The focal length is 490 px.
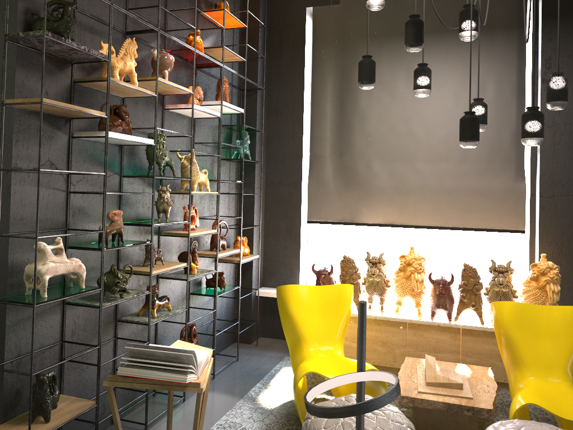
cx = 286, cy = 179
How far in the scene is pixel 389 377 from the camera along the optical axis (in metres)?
1.00

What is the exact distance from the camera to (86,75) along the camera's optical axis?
3.14 metres

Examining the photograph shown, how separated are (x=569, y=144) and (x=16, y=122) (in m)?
4.37

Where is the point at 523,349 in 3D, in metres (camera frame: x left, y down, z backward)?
(-1.67, 1.19, -3.48)

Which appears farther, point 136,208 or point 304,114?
point 304,114

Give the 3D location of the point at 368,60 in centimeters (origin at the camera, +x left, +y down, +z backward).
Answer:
(-57, -83, -346)

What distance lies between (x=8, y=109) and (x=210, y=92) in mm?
2252

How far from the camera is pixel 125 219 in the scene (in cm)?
353

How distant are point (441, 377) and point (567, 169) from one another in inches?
89.7

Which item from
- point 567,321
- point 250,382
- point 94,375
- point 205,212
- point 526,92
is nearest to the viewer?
point 94,375

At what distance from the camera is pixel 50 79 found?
9.38 ft

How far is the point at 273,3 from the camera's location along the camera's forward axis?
5.65 m

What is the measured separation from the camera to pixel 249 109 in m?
5.38

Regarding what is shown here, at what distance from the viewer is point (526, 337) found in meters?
3.51

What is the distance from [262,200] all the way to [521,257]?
2.75 metres

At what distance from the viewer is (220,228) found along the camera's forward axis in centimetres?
472

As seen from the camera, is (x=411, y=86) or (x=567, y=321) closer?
(x=567, y=321)

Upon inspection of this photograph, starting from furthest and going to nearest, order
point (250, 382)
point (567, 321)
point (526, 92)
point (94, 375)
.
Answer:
point (526, 92) > point (250, 382) > point (567, 321) > point (94, 375)

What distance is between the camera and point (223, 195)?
5023 millimetres

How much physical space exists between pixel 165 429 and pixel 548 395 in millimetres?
2552

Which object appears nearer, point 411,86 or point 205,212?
point 205,212

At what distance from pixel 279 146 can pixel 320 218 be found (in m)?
0.93

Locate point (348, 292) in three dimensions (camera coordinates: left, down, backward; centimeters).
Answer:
(-51, 93, -408)
